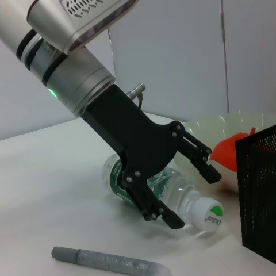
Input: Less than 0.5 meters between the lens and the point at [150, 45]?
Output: No.
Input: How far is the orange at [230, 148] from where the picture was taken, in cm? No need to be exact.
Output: Its depth is about 43 centimeters.
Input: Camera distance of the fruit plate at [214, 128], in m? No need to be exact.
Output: The depth is 0.56 meters.
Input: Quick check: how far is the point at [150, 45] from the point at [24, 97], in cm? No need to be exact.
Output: It comes to 33 centimeters.
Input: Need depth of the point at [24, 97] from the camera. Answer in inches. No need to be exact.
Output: 33 inches or so.
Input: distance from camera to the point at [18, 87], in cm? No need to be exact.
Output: Its depth is about 83 centimeters.
